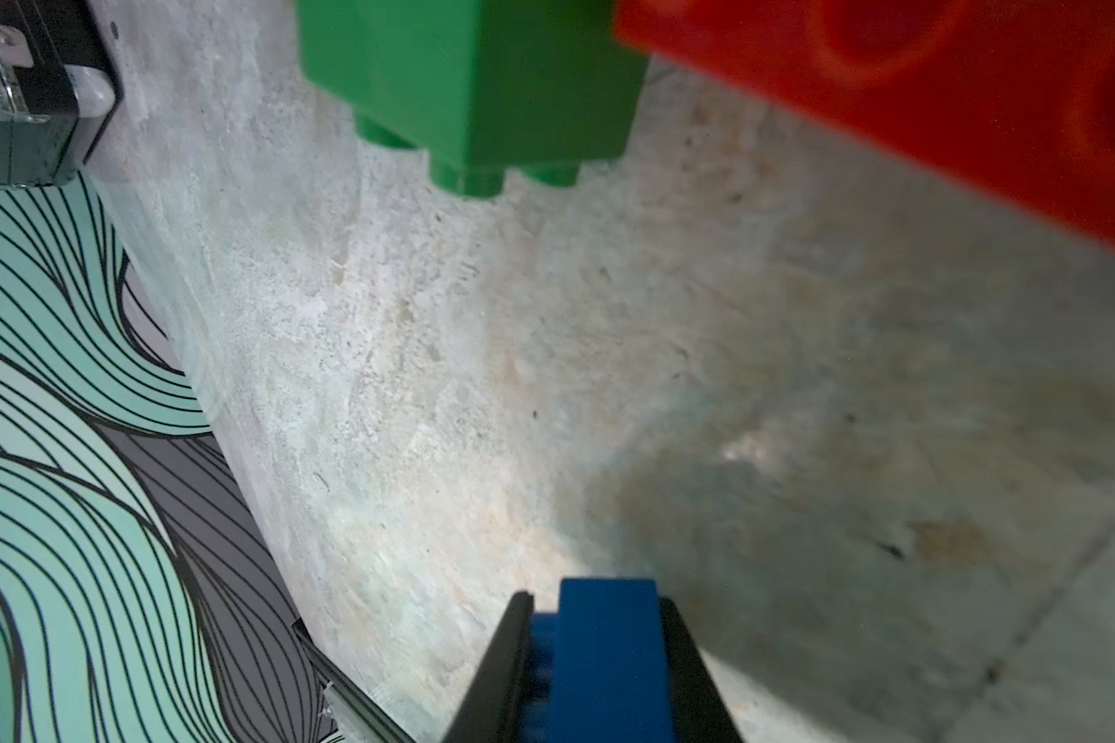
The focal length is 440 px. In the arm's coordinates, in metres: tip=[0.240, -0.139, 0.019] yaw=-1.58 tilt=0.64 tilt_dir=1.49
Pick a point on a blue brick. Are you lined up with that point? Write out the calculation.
Blue brick: at (606, 659)
Spot straight below the gripper: (616, 572)
Gap right in the picture ≈ 0.014 m (measured parallel to the ground, though from here the point appears left of the landing spot)
Gap up in the picture ≈ 0.016 m (measured parallel to the ground, though from here the point appears below the landing spot)
Picture right, in the arm's axes = (cos(yaw), sin(yaw)) = (cos(-1.58), sin(-1.58)) = (-0.009, -1.000)
Picture up, in the arm's axes = (-sin(yaw), cos(yaw)) = (1.000, -0.009)
Move = gap right × picture right + gap up × picture up = 0.014 × (-0.009, -1.000) + 0.016 × (1.000, -0.009) = (0.016, -0.014) m
Target = tip + move = (0.240, -0.139) + (0.016, -0.014) = (0.256, -0.153) m
Distance to move = √(0.016² + (-0.014)²) = 0.021 m
Lined up (within 0.02 m)? 0.021 ≥ 0.02, so no
